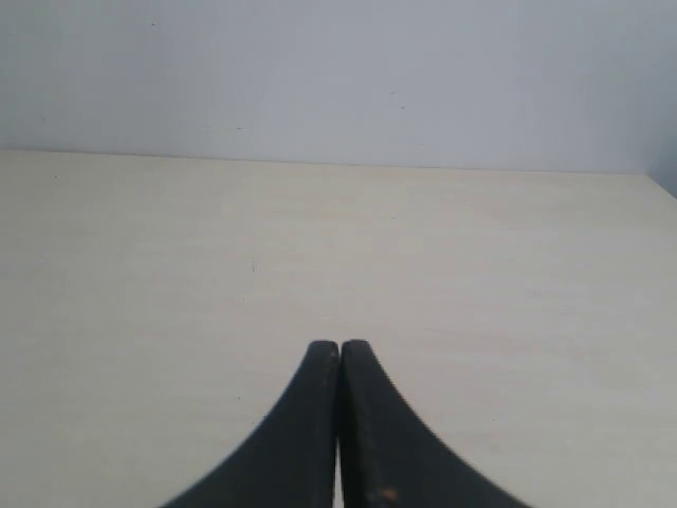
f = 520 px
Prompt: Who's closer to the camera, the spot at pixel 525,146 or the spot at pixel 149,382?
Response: The spot at pixel 149,382 is closer.

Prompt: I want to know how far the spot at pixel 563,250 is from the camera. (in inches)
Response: About 19.8 inches.

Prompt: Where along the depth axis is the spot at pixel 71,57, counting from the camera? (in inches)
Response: Around 24.7 inches.

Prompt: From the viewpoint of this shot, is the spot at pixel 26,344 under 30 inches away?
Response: Yes.

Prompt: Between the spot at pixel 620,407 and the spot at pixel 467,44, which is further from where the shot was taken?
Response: That's the spot at pixel 467,44.

